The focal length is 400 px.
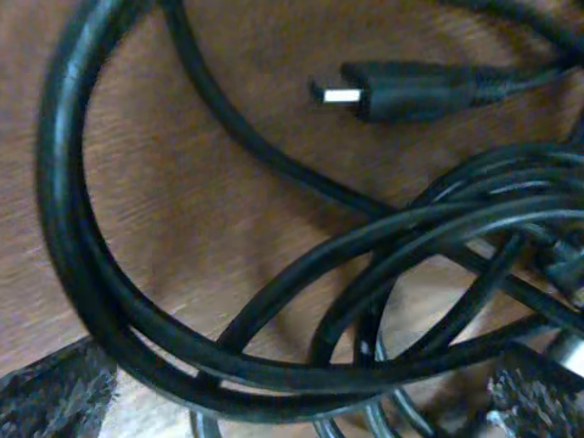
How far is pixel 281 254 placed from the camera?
109 millimetres

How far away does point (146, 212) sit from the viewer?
10.6 centimetres

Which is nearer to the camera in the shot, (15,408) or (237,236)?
(15,408)

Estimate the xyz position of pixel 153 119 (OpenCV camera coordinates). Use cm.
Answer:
(-3.5, -2.6, 10.4)

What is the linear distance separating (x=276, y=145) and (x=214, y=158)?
17 millimetres

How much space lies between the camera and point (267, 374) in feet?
0.26

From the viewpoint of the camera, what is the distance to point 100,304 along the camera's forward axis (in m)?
0.07

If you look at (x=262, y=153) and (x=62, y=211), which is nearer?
(x=62, y=211)

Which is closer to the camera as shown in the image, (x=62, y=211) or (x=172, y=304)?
(x=62, y=211)

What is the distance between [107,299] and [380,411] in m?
0.08

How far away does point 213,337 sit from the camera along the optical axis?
0.11 metres

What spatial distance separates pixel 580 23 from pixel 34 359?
0.581 feet

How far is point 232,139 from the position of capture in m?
0.10

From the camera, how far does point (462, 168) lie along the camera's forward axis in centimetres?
9.9

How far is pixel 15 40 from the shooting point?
0.329 ft

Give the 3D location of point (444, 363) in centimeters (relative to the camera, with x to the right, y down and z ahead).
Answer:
(3.4, 3.3, 8.7)

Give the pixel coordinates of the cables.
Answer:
(410,231)
